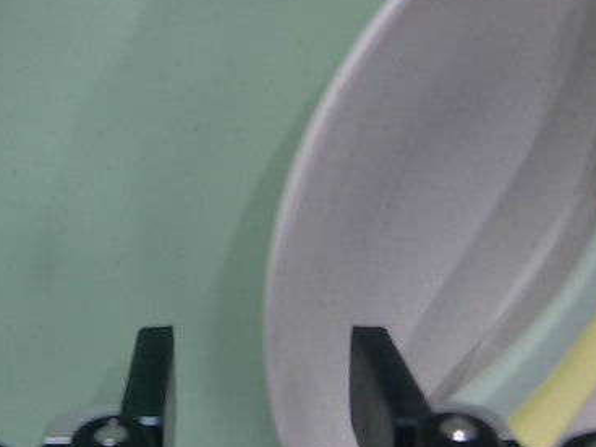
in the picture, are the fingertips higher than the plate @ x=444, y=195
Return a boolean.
False

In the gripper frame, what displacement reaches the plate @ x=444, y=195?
Right: 4.4 cm / up: 3.3 cm / forward: 3.2 cm

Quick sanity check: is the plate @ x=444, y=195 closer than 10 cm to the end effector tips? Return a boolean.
True

